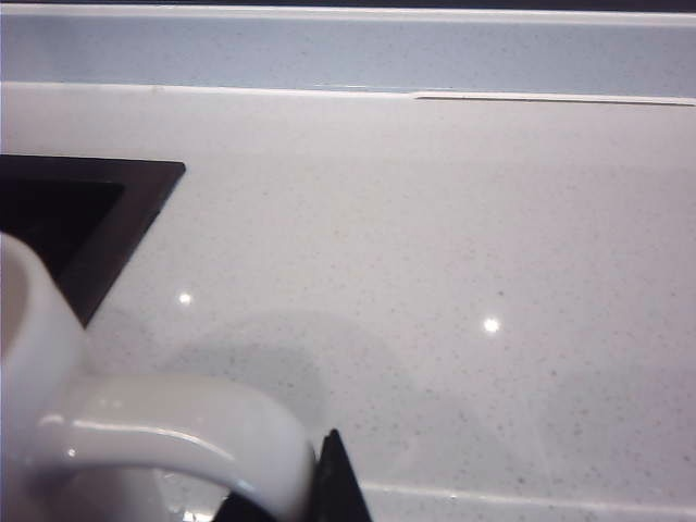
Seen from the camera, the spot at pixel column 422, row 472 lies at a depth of 6.3 in.
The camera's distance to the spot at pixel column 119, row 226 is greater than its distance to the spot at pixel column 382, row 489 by 3.8 in.
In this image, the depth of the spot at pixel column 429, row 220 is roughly 10.2 in.
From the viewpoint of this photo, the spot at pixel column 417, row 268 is 9.2 in away.
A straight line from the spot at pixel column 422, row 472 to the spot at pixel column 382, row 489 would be 0.6 in long.
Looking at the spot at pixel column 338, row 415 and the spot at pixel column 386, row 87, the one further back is the spot at pixel column 386, row 87.
